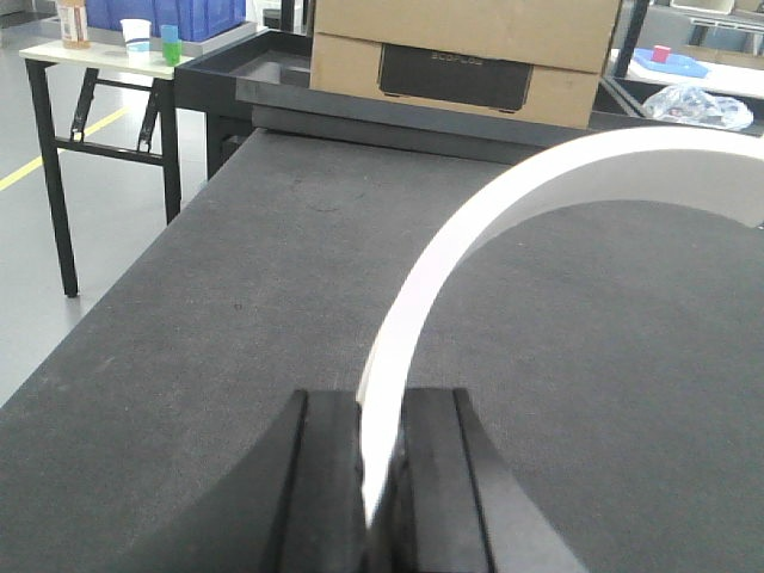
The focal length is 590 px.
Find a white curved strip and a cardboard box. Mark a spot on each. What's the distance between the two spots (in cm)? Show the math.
White curved strip: at (707, 170), depth ≈ 15.3 cm
Cardboard box: at (510, 90), depth ≈ 96.8 cm
Offset in the image plane ≈ 29.2 cm
Depth offset = 96.8 − 15.3 = 81.5 cm
Total distance = √(offset in the image plane² + depth offset²) = √(29.2² + 81.5²) = 86.6 cm
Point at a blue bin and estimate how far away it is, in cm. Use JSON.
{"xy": [199, 20], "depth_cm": 156.4}
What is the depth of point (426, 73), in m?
0.969
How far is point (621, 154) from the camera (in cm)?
14.3
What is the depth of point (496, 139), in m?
0.980
